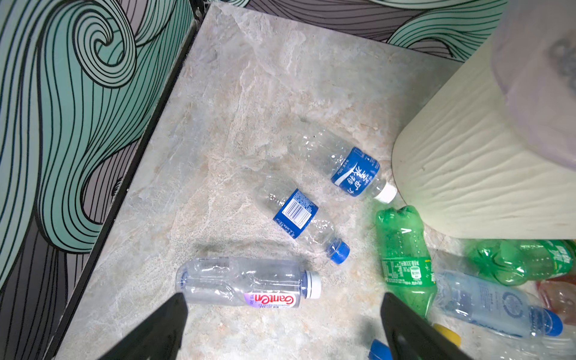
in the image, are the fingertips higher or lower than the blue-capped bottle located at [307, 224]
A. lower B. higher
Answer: A
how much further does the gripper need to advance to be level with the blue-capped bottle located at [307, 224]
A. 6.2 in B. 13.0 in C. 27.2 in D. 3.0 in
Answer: A
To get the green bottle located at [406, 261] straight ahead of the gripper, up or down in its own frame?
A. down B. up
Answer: A
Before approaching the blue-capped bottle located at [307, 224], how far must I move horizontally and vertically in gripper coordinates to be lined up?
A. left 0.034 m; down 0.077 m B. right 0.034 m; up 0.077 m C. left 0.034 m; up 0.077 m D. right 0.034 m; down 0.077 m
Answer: D
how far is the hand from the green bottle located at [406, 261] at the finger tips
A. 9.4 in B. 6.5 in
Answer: A
